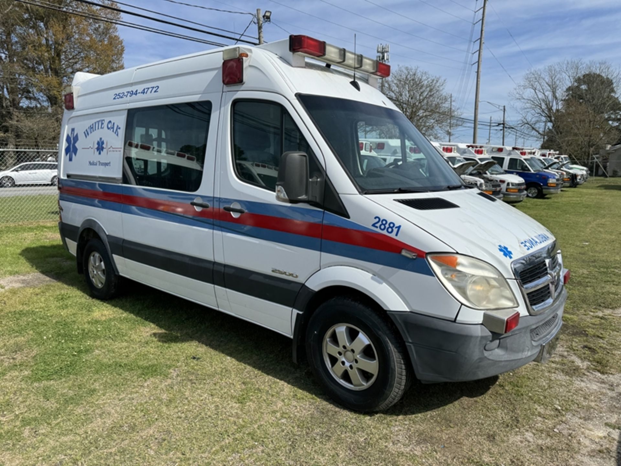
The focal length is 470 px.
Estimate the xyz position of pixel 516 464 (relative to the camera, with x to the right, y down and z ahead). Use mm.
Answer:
(1246, 1400, 2836)

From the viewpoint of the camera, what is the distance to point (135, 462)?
9.25ft

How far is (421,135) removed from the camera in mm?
4414

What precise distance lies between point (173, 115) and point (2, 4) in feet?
114

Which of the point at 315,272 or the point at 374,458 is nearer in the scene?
the point at 374,458

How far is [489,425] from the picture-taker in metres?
3.23

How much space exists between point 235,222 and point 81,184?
3012 mm

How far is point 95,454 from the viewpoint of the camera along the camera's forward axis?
114 inches

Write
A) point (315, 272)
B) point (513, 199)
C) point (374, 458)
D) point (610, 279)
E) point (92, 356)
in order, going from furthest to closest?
point (513, 199) > point (610, 279) > point (92, 356) > point (315, 272) > point (374, 458)

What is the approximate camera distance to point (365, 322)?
3154mm

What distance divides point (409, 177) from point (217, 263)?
1.80 m

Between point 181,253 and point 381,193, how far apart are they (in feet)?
6.93

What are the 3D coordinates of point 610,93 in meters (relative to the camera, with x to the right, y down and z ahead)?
(32.09, -14.93, 50.22)

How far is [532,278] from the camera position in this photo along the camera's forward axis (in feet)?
10.3

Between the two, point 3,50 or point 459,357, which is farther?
point 3,50

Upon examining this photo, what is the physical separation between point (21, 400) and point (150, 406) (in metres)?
0.98

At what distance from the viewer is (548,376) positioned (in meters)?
3.93

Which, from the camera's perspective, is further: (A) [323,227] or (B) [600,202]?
(B) [600,202]

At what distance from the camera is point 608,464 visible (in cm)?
285

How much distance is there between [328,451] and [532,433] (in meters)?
1.39

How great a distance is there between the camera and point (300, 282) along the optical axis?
139 inches

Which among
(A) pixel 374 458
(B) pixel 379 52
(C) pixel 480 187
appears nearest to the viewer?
(A) pixel 374 458

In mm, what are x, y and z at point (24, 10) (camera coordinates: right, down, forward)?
(-19376, -15038, 31797)
